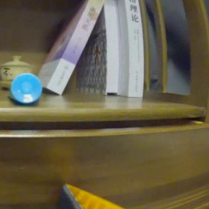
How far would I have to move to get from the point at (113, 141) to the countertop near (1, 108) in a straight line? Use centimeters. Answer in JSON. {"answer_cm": 9.5}
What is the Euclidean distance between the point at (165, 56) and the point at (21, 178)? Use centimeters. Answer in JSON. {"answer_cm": 32.9}
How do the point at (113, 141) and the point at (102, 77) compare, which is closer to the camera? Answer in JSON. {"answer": "point at (113, 141)"}
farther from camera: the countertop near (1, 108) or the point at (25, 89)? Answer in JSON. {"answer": "point at (25, 89)"}
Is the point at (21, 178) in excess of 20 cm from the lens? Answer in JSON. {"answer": false}
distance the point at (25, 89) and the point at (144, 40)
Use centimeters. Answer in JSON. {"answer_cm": 29.7}
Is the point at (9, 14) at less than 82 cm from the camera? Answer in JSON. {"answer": true}
